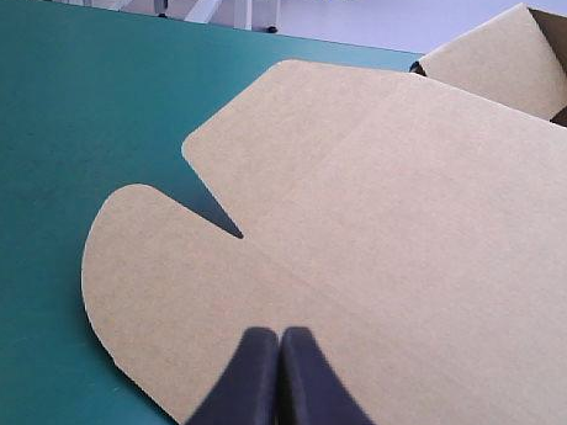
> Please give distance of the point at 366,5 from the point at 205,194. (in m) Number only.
2.889
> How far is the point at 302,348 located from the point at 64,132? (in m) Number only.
0.457
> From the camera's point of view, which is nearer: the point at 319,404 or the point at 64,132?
point at 319,404
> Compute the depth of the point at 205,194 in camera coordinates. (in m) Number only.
0.459
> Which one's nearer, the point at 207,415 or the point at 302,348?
point at 207,415
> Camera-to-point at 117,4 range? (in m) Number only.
2.817
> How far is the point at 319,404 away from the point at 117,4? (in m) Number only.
3.005
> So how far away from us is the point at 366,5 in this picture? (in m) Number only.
3.112
